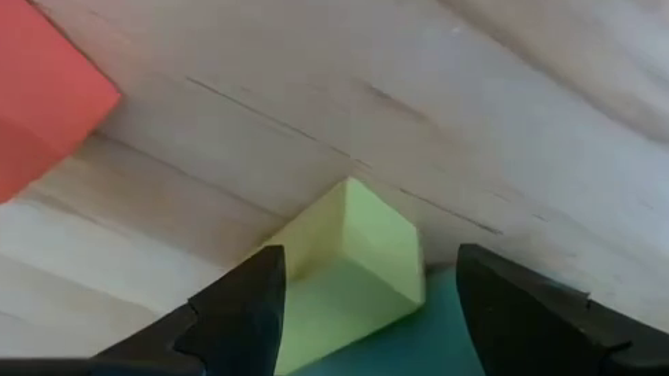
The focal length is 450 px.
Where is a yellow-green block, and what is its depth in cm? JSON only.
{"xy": [353, 260], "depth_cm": 10.6}
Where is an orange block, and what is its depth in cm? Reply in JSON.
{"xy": [0, 96], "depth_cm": 8.9}
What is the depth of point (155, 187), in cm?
13.7
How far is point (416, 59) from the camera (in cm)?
10.4
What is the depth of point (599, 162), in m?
0.12
